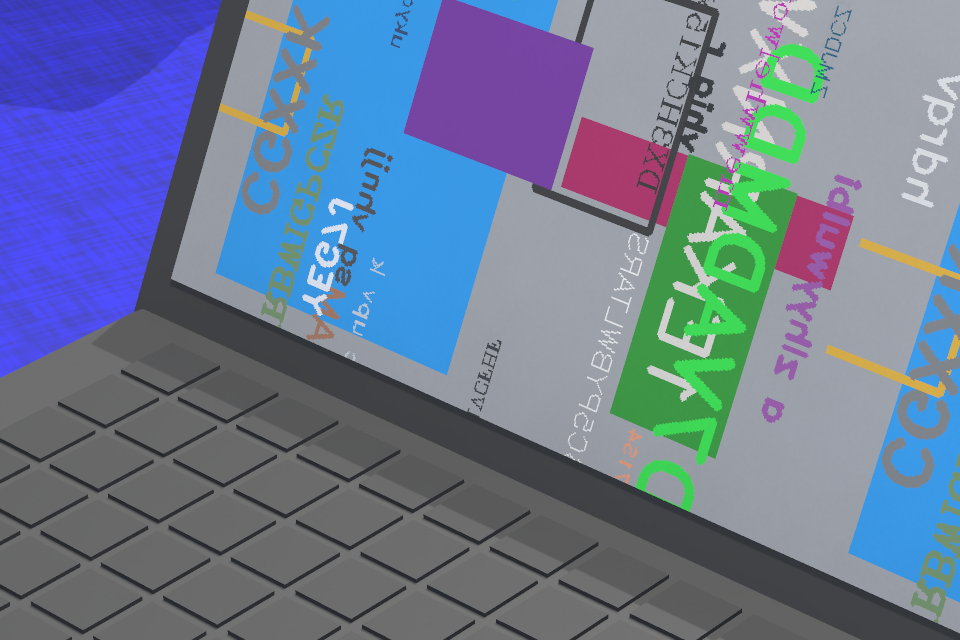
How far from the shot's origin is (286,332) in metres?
0.751

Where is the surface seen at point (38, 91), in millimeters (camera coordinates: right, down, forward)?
(-123, -64, 916)

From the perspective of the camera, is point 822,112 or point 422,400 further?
point 422,400

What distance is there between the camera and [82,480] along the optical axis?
71.0cm

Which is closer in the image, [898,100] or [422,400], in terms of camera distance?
[898,100]

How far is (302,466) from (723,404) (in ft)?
0.318

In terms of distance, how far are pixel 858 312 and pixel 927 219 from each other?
24 millimetres

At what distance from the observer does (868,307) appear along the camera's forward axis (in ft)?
2.151

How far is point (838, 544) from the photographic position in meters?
0.657

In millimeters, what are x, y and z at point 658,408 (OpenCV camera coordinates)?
(37, 18, 685)

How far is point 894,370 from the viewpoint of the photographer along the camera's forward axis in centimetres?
65.1

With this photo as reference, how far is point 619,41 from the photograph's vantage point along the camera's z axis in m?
0.697

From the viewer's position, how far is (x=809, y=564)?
0.661 m

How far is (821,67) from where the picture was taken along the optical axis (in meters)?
0.666

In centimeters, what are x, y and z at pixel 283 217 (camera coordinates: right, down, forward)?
(-4.5, -2.3, 75.3)

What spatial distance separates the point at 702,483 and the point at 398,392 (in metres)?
0.084

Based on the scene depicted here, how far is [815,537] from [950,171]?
7.8 cm

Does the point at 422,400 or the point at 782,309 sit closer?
the point at 782,309

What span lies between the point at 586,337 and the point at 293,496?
0.071m

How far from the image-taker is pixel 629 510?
0.689 meters

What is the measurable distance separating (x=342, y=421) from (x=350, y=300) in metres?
0.028
